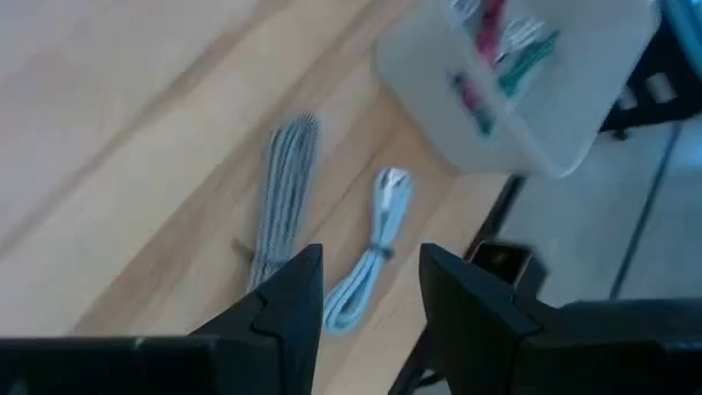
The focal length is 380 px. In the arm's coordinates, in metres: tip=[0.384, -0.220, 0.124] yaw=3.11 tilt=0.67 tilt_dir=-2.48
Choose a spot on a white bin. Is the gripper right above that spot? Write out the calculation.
White bin: at (603, 14)
Where the gripper would land: (243, 235)
Error right in the image ≈ 0.276 m
Error up in the image ≈ 0.175 m
Image right, in the arm's axes = (cos(yaw), sin(yaw)) = (cos(3.11), sin(3.11)) = (-1.000, 0.032)
Image up, in the arm's axes = (-sin(yaw), cos(yaw)) = (-0.032, -1.000)
Move = error right × image right + error up × image up = 0.276 × (-1.000, 0.032) + 0.175 × (-0.032, -1.000) = (-0.282, -0.166) m
New position = tip + move = (0.384, -0.220) + (-0.282, -0.166) = (0.102, -0.386) m
Distance to move = √((-0.282)² + (-0.166)²) = 0.327 m
Lined up (within 0.02 m)? 0.327 ≥ 0.02, so no
